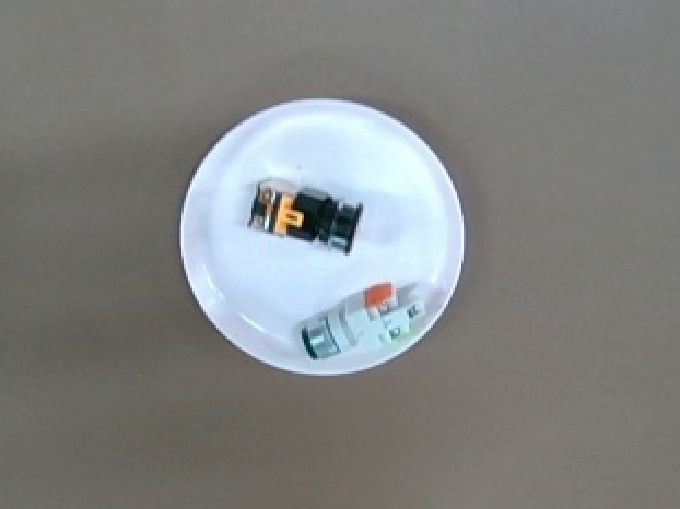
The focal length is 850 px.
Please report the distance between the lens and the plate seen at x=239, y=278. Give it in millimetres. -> Approximately 573 mm.
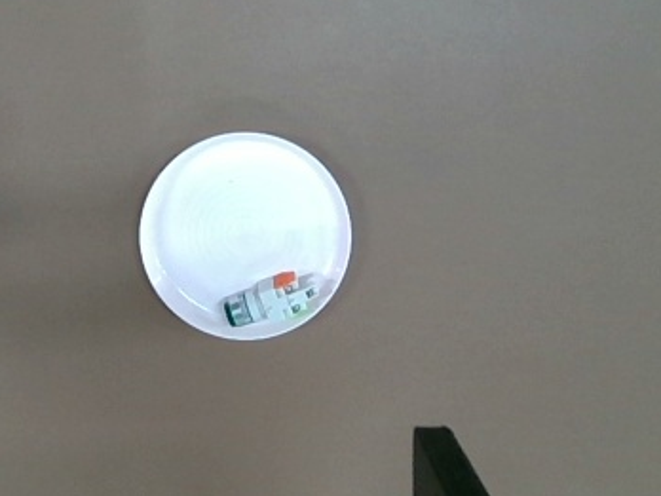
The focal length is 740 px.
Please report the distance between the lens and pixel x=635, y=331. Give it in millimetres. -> Approximately 708 mm.
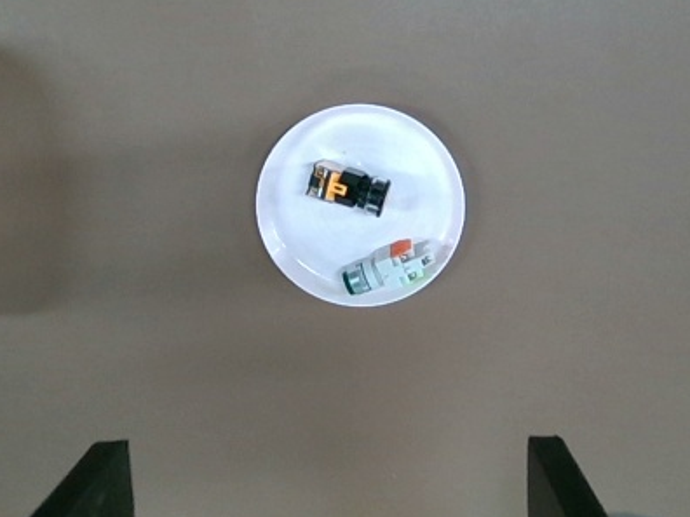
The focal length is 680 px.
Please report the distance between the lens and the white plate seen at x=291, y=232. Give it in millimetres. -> Approximately 620 mm.
